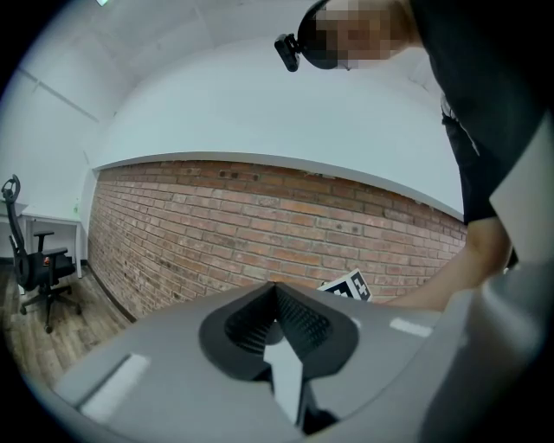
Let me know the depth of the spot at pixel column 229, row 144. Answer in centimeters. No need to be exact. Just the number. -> 52
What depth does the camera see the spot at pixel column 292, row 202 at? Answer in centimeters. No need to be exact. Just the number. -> 61
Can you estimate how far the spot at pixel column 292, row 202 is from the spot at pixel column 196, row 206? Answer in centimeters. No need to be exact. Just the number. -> 52
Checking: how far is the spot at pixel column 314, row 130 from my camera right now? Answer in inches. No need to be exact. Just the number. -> 19
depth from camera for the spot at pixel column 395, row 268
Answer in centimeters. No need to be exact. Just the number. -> 53
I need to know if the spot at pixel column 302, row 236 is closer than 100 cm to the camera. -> yes
